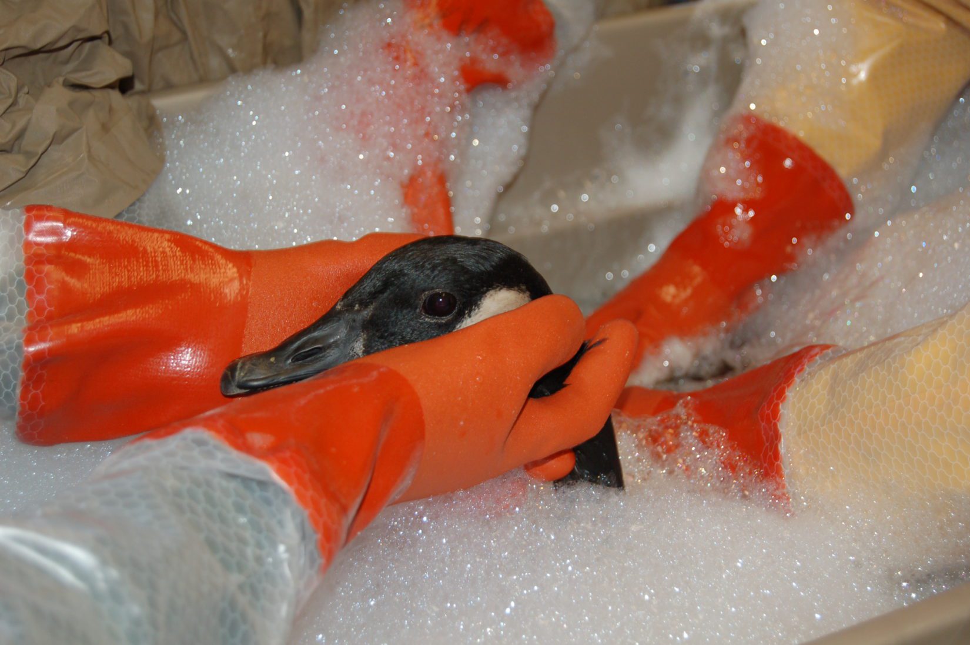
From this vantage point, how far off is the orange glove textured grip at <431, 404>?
Maybe 47.2 cm.
